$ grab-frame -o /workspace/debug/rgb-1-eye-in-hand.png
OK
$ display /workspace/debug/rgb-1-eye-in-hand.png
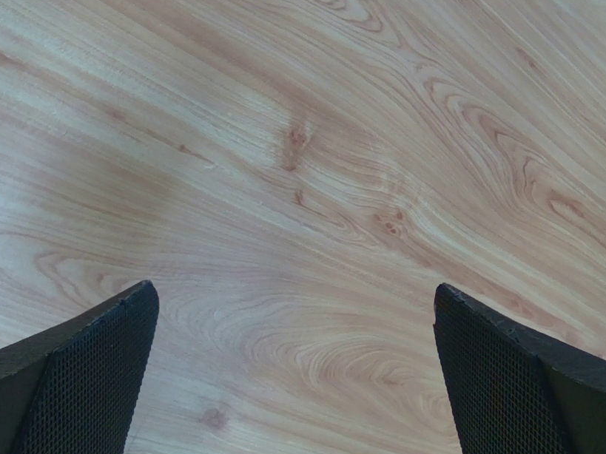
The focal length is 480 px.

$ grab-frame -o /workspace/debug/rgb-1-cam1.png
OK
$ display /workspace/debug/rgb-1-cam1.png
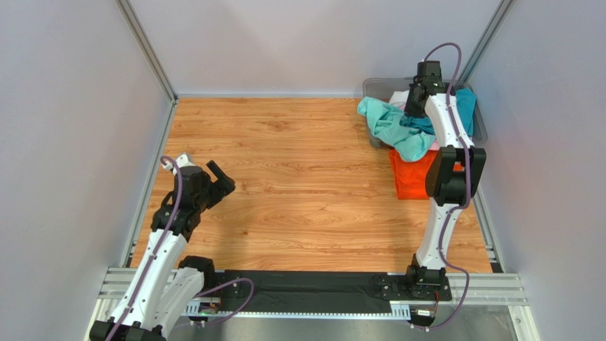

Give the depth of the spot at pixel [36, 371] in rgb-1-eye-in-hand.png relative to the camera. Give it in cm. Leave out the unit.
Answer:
8.0
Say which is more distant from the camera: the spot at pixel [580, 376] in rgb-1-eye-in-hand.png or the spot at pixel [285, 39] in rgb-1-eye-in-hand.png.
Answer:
spot at pixel [285, 39] in rgb-1-eye-in-hand.png
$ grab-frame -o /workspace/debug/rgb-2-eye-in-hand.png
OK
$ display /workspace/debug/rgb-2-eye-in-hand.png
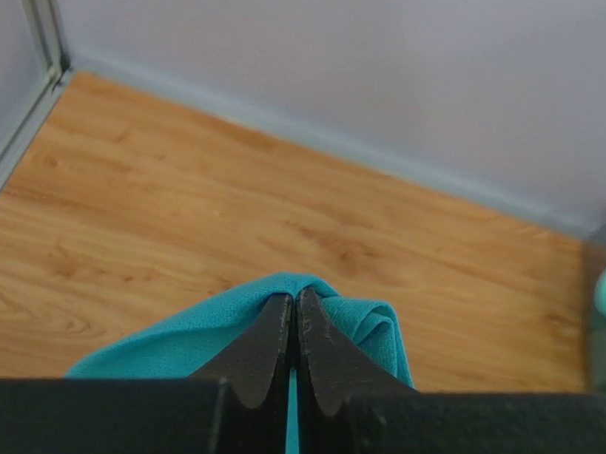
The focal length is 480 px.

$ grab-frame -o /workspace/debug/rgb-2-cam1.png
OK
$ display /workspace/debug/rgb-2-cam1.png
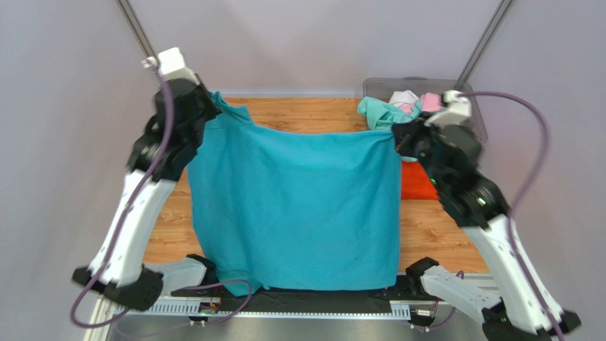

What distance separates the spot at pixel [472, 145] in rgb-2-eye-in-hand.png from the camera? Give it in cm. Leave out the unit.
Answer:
66.6
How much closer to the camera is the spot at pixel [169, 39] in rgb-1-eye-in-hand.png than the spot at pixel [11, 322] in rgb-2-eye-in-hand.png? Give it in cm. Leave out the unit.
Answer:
24.0
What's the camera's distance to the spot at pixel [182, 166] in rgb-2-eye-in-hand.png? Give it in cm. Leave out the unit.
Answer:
63.0
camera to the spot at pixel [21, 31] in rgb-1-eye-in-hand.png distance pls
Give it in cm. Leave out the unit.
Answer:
22.5
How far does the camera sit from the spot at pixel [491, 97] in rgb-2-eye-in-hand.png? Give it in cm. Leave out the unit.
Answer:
59.3
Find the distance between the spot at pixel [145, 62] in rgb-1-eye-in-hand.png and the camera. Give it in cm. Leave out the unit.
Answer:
25.1
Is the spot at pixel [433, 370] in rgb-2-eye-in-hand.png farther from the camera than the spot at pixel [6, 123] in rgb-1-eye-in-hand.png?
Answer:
yes
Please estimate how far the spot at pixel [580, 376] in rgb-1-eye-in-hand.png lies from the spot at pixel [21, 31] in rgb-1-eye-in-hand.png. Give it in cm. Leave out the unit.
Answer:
26.0
